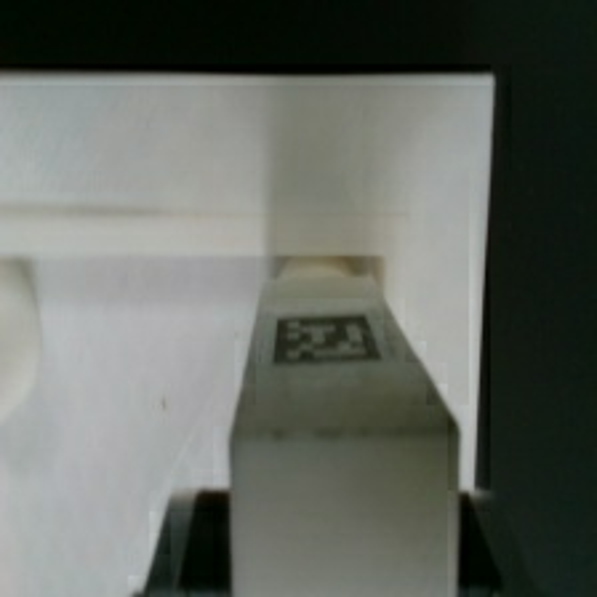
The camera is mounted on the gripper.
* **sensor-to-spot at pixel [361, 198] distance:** 132 millimetres
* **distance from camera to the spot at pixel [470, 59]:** 132 millimetres
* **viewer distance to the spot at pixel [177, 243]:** 138 millimetres
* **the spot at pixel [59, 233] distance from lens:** 140 millimetres
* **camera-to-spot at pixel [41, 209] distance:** 137 millimetres
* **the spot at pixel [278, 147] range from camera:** 129 millimetres
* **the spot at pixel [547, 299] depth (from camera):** 143 millimetres
